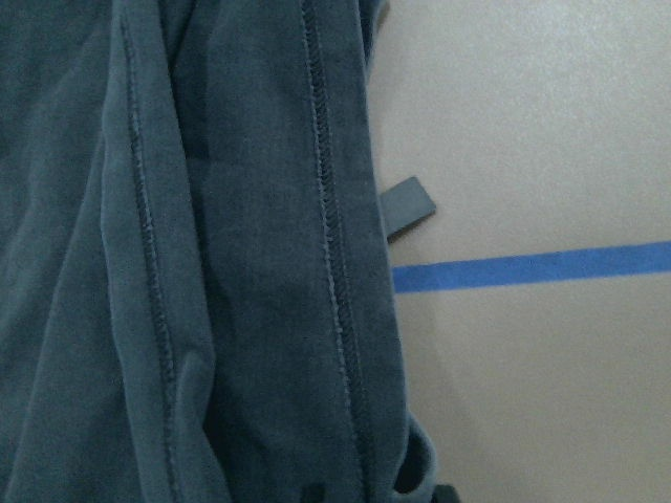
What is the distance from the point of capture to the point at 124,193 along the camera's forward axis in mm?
171

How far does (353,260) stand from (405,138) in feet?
0.18

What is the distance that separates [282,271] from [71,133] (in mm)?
115

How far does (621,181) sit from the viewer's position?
16.4cm

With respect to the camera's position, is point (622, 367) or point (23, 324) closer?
point (622, 367)

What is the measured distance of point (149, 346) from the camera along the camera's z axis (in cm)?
16.0

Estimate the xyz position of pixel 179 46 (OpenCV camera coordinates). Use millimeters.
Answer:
(-62, -81, 192)

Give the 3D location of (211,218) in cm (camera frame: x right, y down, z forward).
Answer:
(-4.5, -1.1, 17.3)

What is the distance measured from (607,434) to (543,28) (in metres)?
0.14

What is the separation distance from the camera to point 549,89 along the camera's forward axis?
0.17 m

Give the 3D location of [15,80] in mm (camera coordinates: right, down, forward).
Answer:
(-147, -78, 221)

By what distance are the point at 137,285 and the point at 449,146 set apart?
0.398ft

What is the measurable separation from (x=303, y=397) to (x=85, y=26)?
189 millimetres

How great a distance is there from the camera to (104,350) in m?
0.17

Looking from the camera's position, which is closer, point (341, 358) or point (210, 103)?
point (341, 358)

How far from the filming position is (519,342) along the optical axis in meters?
0.17

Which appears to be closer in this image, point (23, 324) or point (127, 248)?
point (127, 248)

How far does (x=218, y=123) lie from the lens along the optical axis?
0.18m

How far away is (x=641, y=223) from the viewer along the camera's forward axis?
0.16 meters

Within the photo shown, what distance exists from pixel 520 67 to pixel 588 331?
97 millimetres

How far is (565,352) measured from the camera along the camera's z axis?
16.2 cm
